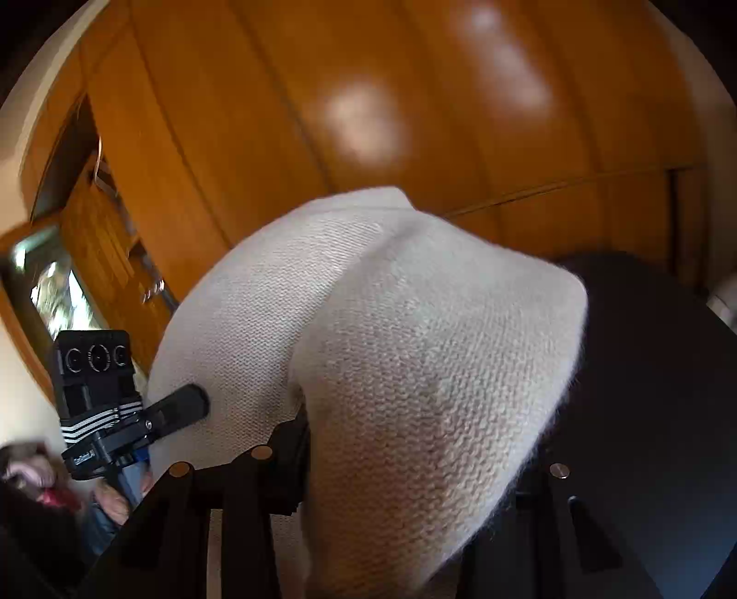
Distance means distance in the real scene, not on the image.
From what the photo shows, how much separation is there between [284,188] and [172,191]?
42.1 centimetres

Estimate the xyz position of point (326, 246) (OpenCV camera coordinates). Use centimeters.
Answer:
(-2.1, -3.8, 14.3)

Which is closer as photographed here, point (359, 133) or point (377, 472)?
point (377, 472)

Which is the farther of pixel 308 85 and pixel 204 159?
pixel 204 159

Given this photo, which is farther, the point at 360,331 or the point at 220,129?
the point at 220,129

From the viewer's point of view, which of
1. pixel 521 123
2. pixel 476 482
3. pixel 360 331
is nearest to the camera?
pixel 476 482

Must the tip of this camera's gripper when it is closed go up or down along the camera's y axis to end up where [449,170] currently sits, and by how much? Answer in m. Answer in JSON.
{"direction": "up", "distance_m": 0.409}

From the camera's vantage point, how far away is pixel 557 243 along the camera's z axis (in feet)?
2.215

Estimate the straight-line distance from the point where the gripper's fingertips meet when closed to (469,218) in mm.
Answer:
692

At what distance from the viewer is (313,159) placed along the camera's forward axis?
0.639 metres

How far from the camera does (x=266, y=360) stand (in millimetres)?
129

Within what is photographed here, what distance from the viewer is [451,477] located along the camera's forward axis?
62 millimetres

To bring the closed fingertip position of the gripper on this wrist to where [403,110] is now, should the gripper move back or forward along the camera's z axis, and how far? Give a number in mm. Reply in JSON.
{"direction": "forward", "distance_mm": 422}

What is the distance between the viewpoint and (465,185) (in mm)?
637

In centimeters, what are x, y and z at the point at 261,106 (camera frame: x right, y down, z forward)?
(-28.1, -56.2, 55.8)

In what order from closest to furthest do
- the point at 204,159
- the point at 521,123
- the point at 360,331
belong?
the point at 360,331 < the point at 521,123 < the point at 204,159

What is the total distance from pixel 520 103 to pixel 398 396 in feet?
2.619

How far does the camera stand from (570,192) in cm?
58.7

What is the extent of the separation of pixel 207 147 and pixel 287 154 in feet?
0.880

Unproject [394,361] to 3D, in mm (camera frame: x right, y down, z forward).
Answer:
(9, 13, 88)

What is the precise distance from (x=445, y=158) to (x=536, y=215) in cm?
29.9

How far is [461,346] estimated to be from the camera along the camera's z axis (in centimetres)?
8.6

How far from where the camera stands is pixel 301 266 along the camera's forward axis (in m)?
0.141

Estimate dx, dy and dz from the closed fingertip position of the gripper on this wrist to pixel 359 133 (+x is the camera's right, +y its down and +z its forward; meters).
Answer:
(-0.021, -0.493, 0.465)

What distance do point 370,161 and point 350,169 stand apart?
0.054m

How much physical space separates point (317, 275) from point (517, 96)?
759 mm

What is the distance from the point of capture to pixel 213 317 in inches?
5.69
